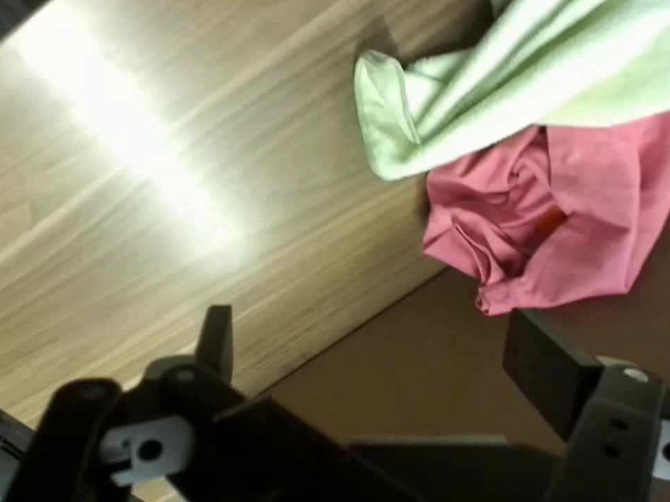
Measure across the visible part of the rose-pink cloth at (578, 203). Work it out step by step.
True size: about 12.4 cm
Endpoints: (560, 126), (601, 295)
Size in pixels = sqrt((601 - 560)^2 + (295 - 126)^2) = 174 px
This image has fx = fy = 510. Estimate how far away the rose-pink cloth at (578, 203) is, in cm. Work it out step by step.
Distance = focal length * true size / size in pixels = 510 * 12.4 / 174 = 36.3 cm
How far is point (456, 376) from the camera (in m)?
0.404
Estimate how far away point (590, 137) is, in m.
0.356
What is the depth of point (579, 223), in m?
0.371
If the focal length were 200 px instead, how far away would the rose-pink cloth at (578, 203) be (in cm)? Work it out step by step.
Distance = focal length * true size / size in pixels = 200 * 12.4 / 174 = 14.3 cm
